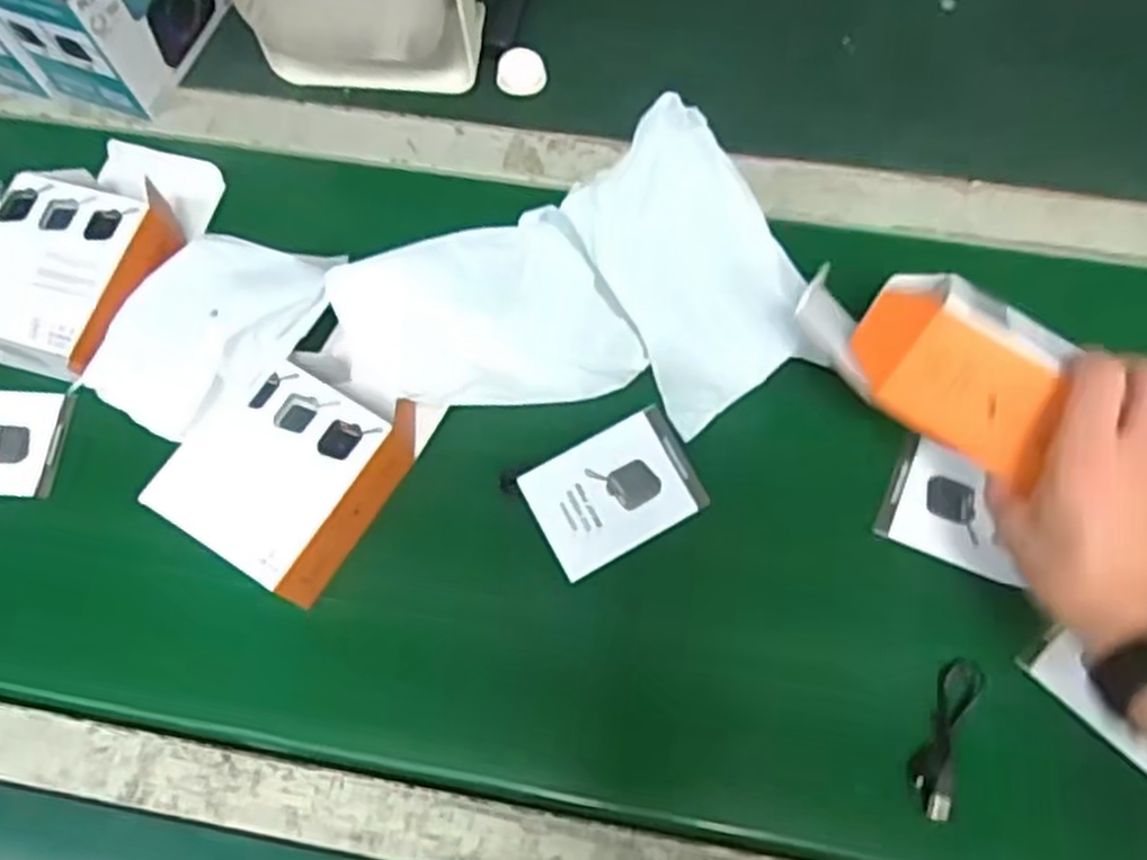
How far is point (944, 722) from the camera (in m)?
0.47
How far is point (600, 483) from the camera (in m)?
0.53
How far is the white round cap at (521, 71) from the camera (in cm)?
64.8
